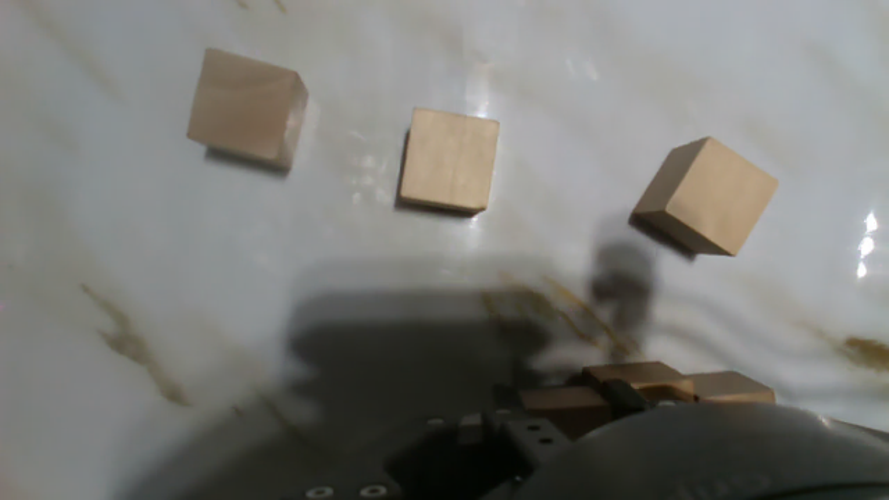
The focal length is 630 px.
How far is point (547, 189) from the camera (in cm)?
24.0
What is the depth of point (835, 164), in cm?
24.8
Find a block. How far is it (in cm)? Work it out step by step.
Location: (709, 193)
Edge pixels: (661, 168), (753, 226)
Size in the image = √((753 − 661)² + (226 − 168)²) = 109 px
Physical size ≈ 3.8 cm
Distance from the camera = focal length × physical size / size in the image = 630 × 3.8 / 109 = 22.0 cm
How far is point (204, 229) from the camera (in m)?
0.230
